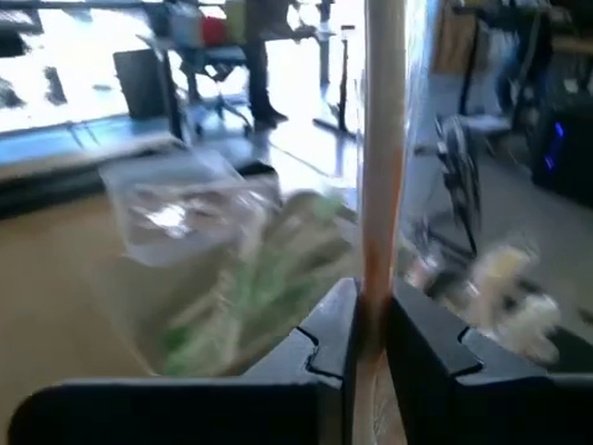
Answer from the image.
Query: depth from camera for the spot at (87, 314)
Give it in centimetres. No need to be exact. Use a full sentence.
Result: The estimated depth of the spot at (87, 314) from the camera is 36 centimetres.
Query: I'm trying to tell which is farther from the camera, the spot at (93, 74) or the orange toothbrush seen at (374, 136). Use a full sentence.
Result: Measured from the camera, the farther of the spot at (93, 74) and the orange toothbrush seen at (374, 136) is the spot at (93, 74).
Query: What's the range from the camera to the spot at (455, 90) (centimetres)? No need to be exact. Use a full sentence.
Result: The spot at (455, 90) lies at roughly 412 centimetres from the camera.
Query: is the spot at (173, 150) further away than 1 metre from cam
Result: nope
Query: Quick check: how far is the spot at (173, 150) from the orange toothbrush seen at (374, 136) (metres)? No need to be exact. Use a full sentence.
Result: The 3D distance between the spot at (173, 150) and the orange toothbrush seen at (374, 136) comes to 0.59 metres.
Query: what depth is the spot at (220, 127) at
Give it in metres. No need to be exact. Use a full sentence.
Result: The camera is separated from the spot at (220, 127) by 3.32 metres.
